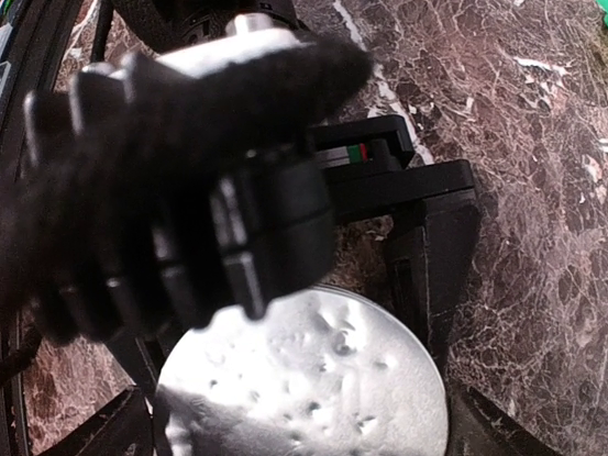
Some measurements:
Prompt: Is distance camera to the spot at (417, 99) smaller than 8 centimeters?
a) No b) Yes
Response: a) No

Prompt: Report the depth value at the spot at (364, 440).
a) 18.0 centimeters b) 8.7 centimeters
Response: b) 8.7 centimeters

Prompt: whats closer to the camera the spot at (445, 132) or the spot at (399, 442)
a) the spot at (399, 442) b) the spot at (445, 132)
Response: a) the spot at (399, 442)

Prompt: How far is the spot at (506, 359) located from the spot at (417, 99)?
a) 13.7 centimeters b) 24.3 centimeters
Response: a) 13.7 centimeters

Prompt: Is the spot at (288, 381) located more distant from the camera compared to the spot at (506, 359)?
a) No b) Yes
Response: a) No

Prompt: distance the spot at (445, 132) and the spot at (399, 442)
a) 14.7 centimeters b) 28.9 centimeters
Response: a) 14.7 centimeters

Prompt: What's the straight distance from the spot at (364, 440) over to the spot at (288, 381)?
a) 1.2 centimeters b) 0.2 centimeters c) 0.5 centimeters d) 2.6 centimeters
Response: d) 2.6 centimeters

Prompt: The spot at (185, 351) — depth?
a) 9.4 centimeters b) 17.1 centimeters
Response: a) 9.4 centimeters

